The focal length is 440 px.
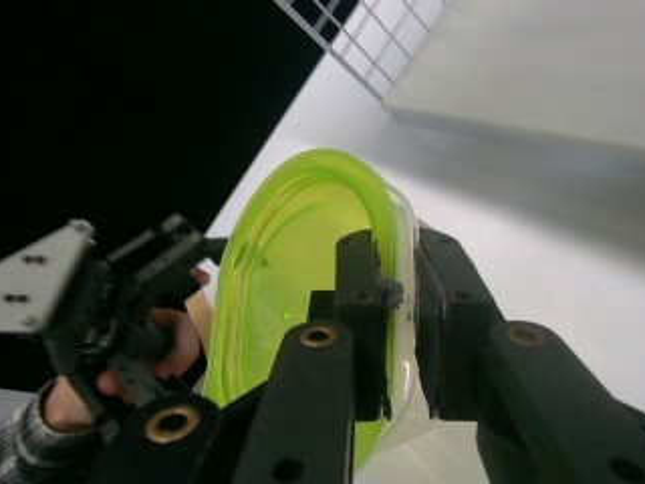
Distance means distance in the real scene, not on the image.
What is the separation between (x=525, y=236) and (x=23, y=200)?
1.116m

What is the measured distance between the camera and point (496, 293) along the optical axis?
212mm

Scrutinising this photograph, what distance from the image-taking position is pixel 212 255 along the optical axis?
0.321 meters

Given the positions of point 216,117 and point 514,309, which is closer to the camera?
point 514,309

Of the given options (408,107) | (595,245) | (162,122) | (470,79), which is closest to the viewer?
(595,245)

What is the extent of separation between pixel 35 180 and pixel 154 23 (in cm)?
43.8

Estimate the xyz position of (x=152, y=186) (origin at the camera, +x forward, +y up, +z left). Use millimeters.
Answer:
(1132, 139, 424)

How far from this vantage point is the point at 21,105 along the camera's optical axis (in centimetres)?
95.3

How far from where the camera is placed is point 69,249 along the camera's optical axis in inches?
9.67

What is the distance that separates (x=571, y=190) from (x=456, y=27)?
166 millimetres

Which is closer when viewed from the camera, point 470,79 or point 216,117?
point 470,79

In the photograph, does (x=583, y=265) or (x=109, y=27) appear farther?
(x=109, y=27)

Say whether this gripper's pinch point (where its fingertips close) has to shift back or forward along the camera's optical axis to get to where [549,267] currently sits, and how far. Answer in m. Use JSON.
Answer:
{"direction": "forward", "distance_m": 0.086}

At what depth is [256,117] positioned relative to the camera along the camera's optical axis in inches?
46.45

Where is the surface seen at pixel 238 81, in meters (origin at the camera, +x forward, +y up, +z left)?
(1.128, 0.407, 0.210)

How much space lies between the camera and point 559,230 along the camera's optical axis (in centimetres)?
20.1

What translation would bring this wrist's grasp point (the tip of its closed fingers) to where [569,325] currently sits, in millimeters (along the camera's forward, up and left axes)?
(68, -29, -88)

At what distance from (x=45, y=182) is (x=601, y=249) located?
113.1cm

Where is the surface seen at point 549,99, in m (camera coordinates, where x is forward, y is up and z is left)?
(0.218, 0.074, -0.118)

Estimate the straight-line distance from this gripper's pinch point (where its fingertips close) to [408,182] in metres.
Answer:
0.196

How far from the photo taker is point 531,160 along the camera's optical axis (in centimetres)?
22.9

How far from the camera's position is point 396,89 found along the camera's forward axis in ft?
1.077

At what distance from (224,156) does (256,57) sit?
265mm

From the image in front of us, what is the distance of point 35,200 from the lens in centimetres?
103.2

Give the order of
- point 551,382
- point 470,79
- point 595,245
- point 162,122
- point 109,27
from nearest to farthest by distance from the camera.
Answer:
1. point 551,382
2. point 595,245
3. point 470,79
4. point 109,27
5. point 162,122

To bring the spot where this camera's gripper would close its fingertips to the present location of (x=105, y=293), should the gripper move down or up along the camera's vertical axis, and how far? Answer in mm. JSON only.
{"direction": "down", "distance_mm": 26}

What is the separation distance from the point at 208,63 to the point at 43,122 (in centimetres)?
38.1
